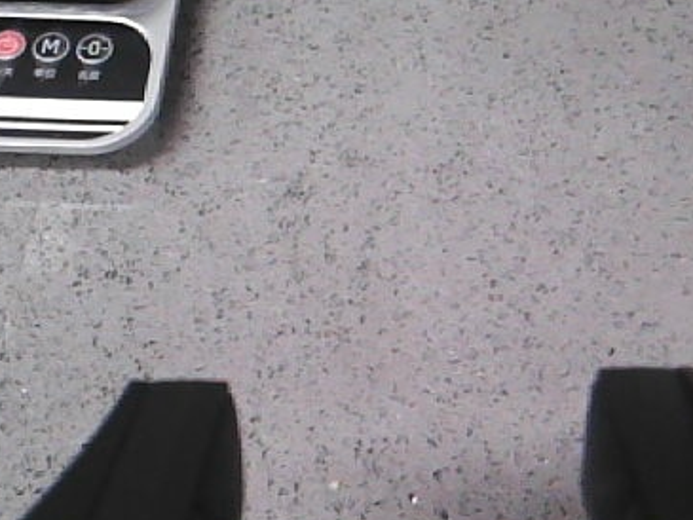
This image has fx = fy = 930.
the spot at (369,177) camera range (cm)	31.7
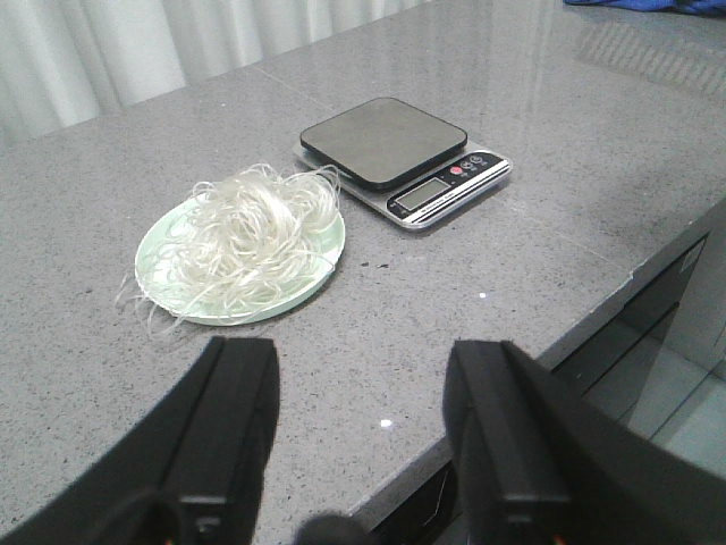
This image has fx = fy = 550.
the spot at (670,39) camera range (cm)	81.2
